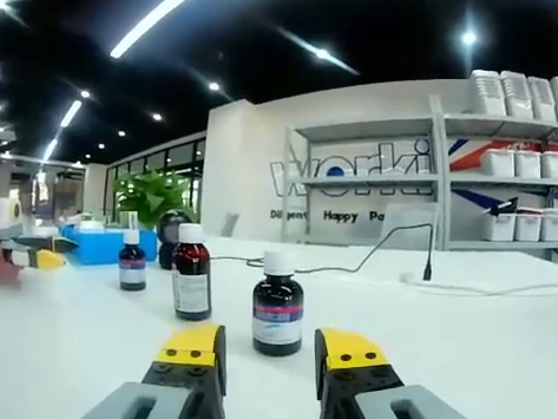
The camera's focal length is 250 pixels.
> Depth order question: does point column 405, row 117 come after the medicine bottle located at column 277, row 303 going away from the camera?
yes
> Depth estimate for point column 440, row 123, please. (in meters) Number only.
1.736
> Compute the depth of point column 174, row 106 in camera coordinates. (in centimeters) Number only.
384.3
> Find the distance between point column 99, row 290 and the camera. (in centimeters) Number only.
30.6
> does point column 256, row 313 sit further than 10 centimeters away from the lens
yes
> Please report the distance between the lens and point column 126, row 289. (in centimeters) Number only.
33.4
